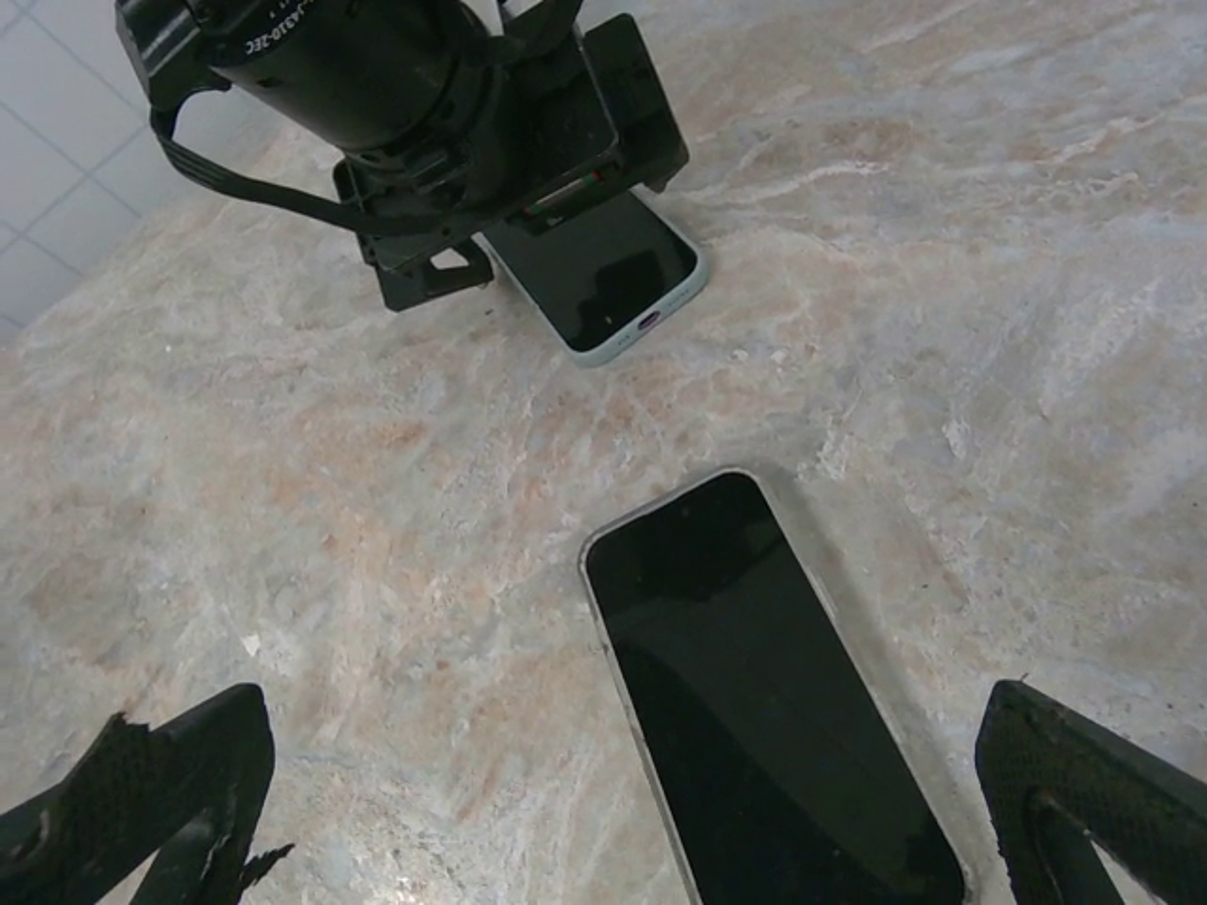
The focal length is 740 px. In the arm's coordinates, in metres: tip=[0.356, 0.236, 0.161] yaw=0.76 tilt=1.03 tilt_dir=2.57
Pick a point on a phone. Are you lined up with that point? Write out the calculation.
Phone: pixel (785, 787)
Spot straight below the gripper: (808, 812)
Offset right in the image ≈ -0.006 m
Offset up in the image ≈ 0.007 m
Image right, in the arm's axes = (cos(yaw), sin(yaw)) = (cos(0.76), sin(0.76)) = (0.725, 0.689)
Image up, in the arm's axes = (-sin(yaw), cos(yaw)) = (-0.689, 0.725)
Move = offset right * image right + offset up * image up = -0.006 * (0.725, 0.689) + 0.007 * (-0.689, 0.725) = (-0.009, 0.001) m
New position = tip + move = (0.356, 0.236) + (-0.009, 0.001) = (0.347, 0.237) m
Length of the move = sqrt((-0.009)^2 + 0.001^2) = 0.009 m
Lined up (within 0.02 m)? 0.009 < 0.02, so yes
